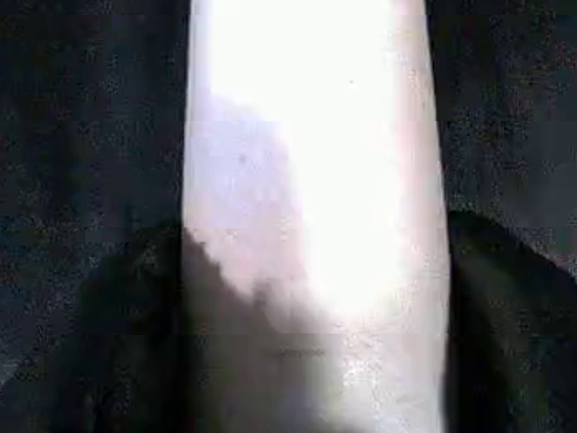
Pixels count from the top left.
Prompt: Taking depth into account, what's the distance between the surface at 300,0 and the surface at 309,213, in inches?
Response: roughly 1.3 in

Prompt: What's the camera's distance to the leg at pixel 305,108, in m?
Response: roughly 0.091 m

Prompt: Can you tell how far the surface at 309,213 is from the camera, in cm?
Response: roughly 8.7 cm

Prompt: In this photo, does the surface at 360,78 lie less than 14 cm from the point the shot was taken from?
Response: yes

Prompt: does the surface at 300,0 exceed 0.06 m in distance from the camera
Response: yes

